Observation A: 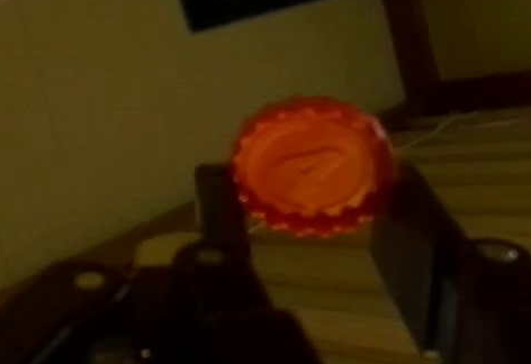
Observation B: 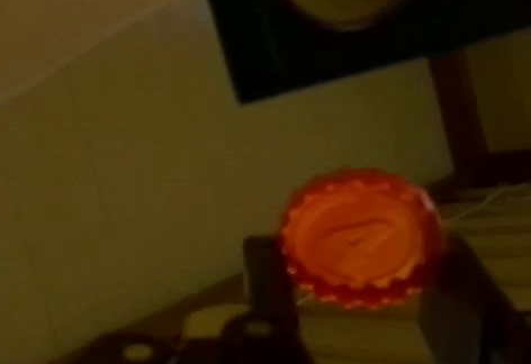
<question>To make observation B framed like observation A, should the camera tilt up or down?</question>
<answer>down</answer>
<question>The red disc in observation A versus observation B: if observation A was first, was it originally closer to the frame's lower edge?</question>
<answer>no</answer>
